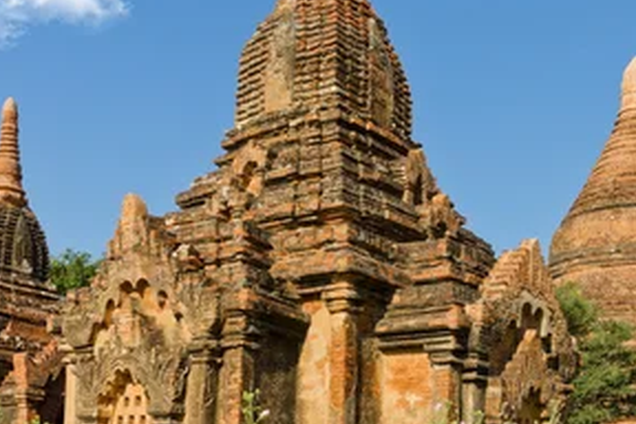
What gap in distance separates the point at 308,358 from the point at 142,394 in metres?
2.17

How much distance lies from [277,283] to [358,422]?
196 centimetres

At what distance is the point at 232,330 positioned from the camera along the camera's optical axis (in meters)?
14.0

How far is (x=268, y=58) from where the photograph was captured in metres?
17.8

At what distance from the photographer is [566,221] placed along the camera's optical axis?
29.2 m

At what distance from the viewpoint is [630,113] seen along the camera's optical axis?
99.8ft

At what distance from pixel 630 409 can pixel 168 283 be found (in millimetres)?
11700

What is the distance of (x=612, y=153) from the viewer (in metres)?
29.8

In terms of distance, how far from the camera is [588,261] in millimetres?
27652

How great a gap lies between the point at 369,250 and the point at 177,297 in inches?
95.3

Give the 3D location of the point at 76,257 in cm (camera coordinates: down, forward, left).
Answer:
(150, 4009, 798)

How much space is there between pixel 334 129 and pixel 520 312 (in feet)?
11.6

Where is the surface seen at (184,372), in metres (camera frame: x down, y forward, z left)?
(1.89, 14.25, 1.57)

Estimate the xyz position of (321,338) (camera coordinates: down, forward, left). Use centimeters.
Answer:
(154, 1462, -4)

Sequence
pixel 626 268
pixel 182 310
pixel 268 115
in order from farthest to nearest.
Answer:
pixel 626 268 → pixel 268 115 → pixel 182 310

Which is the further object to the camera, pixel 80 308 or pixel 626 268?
pixel 626 268

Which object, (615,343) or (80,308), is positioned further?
(615,343)

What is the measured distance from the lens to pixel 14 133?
90.2ft

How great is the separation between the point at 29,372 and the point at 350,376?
8.13 meters

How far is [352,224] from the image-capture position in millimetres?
14911

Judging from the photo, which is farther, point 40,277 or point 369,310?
point 40,277

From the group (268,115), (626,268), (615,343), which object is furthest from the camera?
(626,268)

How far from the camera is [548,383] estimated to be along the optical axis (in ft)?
50.1
